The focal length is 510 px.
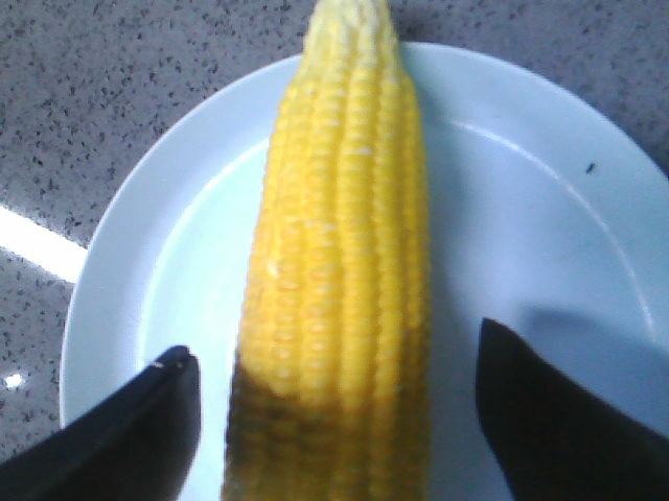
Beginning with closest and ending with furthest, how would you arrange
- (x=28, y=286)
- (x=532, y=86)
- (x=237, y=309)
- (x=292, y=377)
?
(x=292, y=377) < (x=532, y=86) < (x=237, y=309) < (x=28, y=286)

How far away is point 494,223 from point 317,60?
0.067m

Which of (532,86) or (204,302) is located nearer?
(532,86)

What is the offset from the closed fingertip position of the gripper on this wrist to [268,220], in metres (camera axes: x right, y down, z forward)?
(-0.018, -0.036, 0.005)

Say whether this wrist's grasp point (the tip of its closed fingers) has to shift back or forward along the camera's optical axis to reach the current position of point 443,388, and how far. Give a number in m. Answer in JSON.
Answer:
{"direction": "forward", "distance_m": 0.029}

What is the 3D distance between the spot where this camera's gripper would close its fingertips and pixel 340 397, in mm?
12

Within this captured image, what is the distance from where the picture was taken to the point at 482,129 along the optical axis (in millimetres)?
148

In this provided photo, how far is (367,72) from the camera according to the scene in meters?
0.123

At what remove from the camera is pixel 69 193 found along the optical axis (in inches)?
7.84

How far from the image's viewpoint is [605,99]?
148 millimetres

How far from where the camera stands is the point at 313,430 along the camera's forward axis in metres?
0.105

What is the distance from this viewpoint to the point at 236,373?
0.116 metres

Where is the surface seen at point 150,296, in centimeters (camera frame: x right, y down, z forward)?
(-6.1, 2.0, 17.4)

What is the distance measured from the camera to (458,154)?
0.498ft

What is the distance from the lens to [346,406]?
0.105m

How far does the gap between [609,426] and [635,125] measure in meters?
0.100

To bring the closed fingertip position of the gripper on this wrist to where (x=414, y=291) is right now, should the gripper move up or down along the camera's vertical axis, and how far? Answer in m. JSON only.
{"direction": "up", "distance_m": 0.020}

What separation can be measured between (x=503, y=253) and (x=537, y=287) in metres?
0.013

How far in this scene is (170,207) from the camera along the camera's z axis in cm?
17.2

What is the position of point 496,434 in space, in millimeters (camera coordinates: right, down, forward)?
(34, 41, 108)

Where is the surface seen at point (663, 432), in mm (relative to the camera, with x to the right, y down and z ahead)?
(82, 48, 128)

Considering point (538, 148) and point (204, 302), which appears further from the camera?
point (204, 302)

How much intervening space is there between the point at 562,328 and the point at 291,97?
0.094m

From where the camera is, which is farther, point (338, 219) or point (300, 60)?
point (300, 60)

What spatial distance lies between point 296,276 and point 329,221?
0.015 m

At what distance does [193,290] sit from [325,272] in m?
0.076

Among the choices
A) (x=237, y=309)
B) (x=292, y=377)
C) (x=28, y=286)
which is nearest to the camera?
(x=292, y=377)
